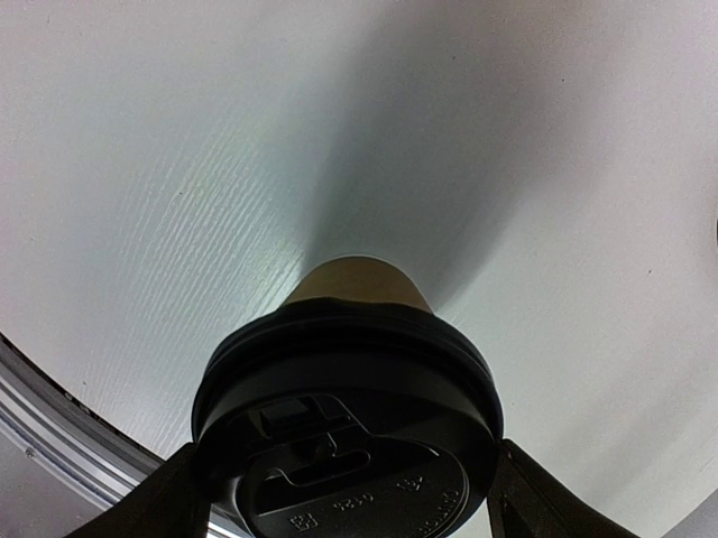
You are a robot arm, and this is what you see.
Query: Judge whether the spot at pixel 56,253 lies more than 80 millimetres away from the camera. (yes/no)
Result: yes
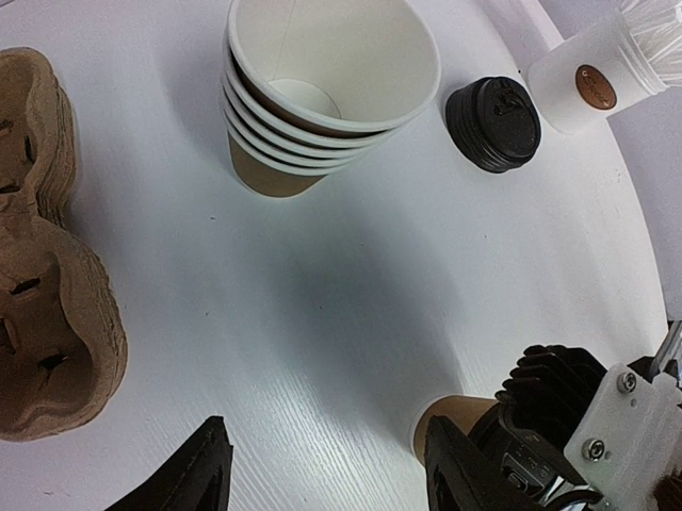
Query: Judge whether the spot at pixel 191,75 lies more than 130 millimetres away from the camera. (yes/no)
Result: yes
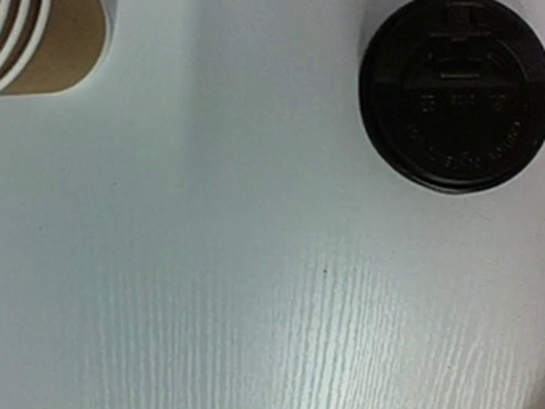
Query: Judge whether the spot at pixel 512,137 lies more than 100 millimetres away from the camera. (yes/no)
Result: yes
